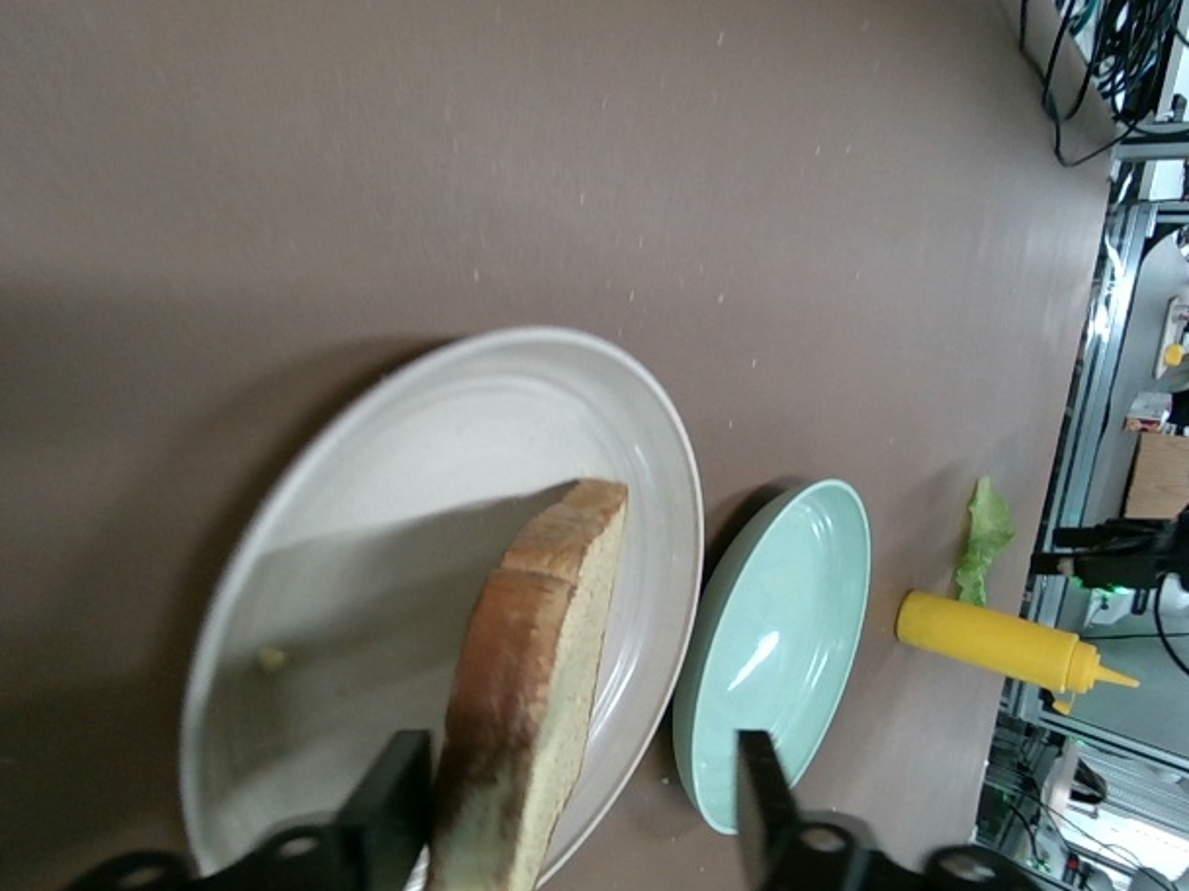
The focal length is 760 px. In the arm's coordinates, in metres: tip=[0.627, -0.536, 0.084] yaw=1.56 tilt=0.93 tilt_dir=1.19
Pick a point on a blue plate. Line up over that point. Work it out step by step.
Blue plate: pixel (779, 616)
Where the gripper would land: (365, 636)
Gap right in the image ≈ 0.258 m
Gap up in the image ≈ -0.126 m, after correcting for the viewing angle (in raw pixels, the point is above the landing spot)
Image right, in the arm's axes = (cos(yaw), sin(yaw)) = (cos(1.56), sin(1.56)) = (0.011, 1.000)
Image up, in the arm's axes = (-sin(yaw), cos(yaw)) = (-1.000, 0.011)
Move = gap right × image right + gap up × image up = 0.258 × (0.011, 1.000) + (-0.126) × (-1.000, 0.011) = (0.129, 0.257) m
Target = tip + move = (0.627, -0.536) + (0.129, 0.257) = (0.756, -0.279) m
Distance to move = √(0.129² + 0.257²) = 0.288 m
Lined up before moving (within 0.02 m)? 0.288 ≥ 0.02, so no
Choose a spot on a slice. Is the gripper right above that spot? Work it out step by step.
Slice: pixel (523, 692)
Where the gripper would land: (365, 636)
Gap right in the image ≈ -0.013 m, after correcting for the viewing angle (in raw pixels, the point is right of the landing spot)
Gap up in the image ≈ 0.026 m, after correcting for the viewing angle (in raw pixels, the point is below the landing spot)
Image right, in the arm's axes = (cos(yaw), sin(yaw)) = (cos(1.56), sin(1.56)) = (0.011, 1.000)
Image up, in the arm's axes = (-sin(yaw), cos(yaw)) = (-1.000, 0.011)
Move = gap right × image right + gap up × image up = -0.013 × (0.011, 1.000) + 0.026 × (-1.000, 0.011) = (-0.026, -0.013) m
Target = tip + move = (0.627, -0.536) + (-0.026, -0.013) = (0.601, -0.549) m
Distance to move = √((-0.026)² + (-0.013)²) = 0.029 m
Lined up (within 0.02 m)? 0.029 ≥ 0.02, so no
